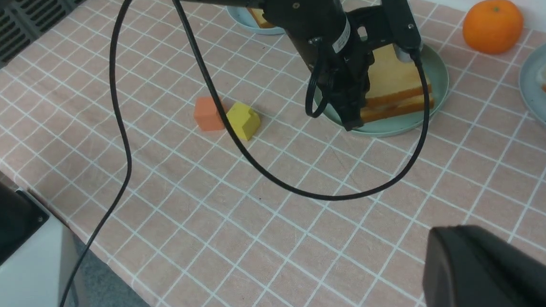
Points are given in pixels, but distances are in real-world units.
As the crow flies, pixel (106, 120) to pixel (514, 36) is 61.3 centimetres.
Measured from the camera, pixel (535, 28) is 62.5 centimetres away.
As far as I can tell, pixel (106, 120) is 69.9 centimetres from the camera.
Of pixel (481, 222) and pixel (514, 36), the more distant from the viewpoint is pixel (514, 36).
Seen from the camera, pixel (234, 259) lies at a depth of 51.9 centimetres.
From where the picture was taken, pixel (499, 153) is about 52.6 centimetres away.
